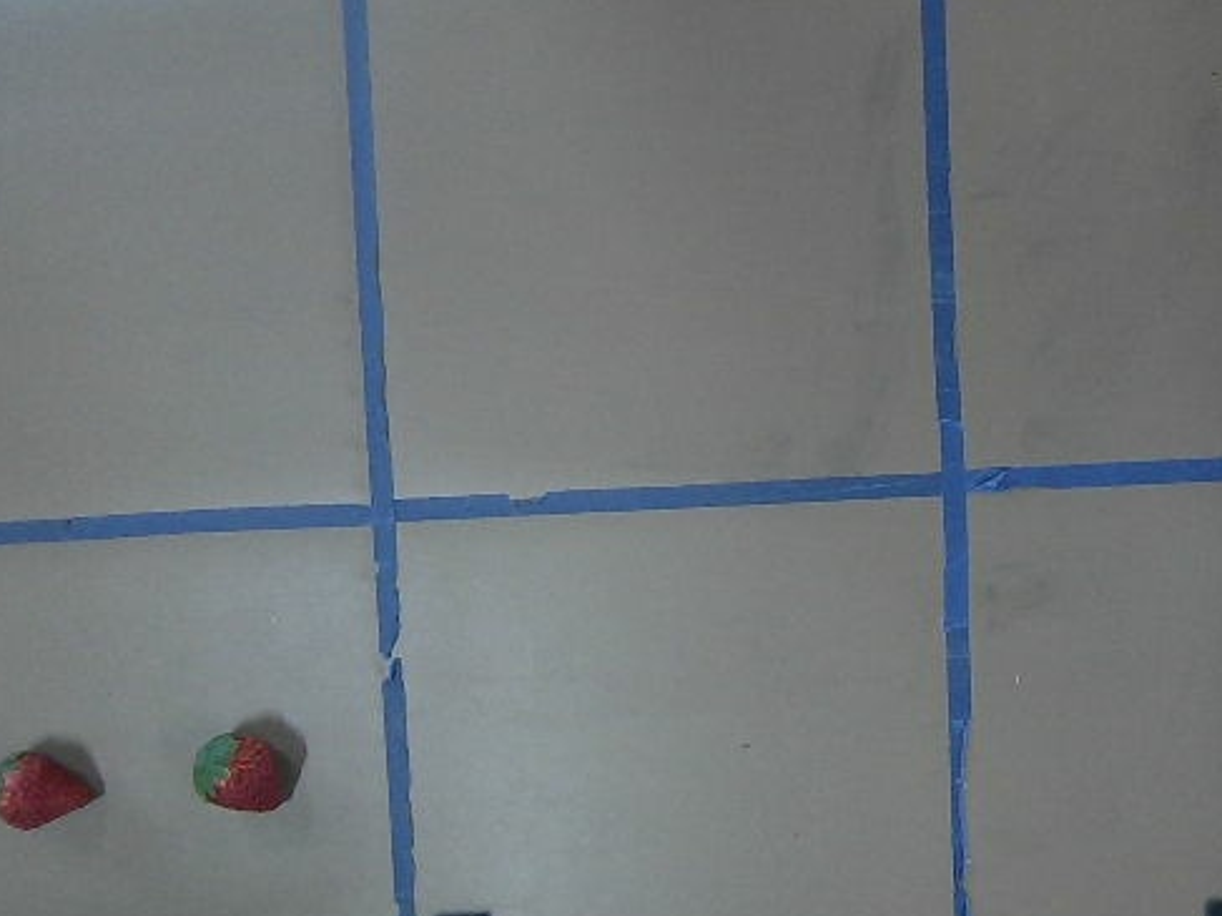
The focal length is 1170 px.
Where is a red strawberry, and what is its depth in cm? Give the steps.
Position in the image: (33, 789)
Edge pixels: (20, 753), (53, 818)
Span in the image = sqrt((53 - 20)^2 + (818 - 753)^2) = 73 px
Actual span: about 3.1 cm
Depth = focal length * actual span / span in the image = 1170 * 3.1 / 73 = 49.7 cm
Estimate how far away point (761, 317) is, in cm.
48.7
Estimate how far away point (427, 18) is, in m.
0.484
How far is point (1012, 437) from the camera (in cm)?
48.7
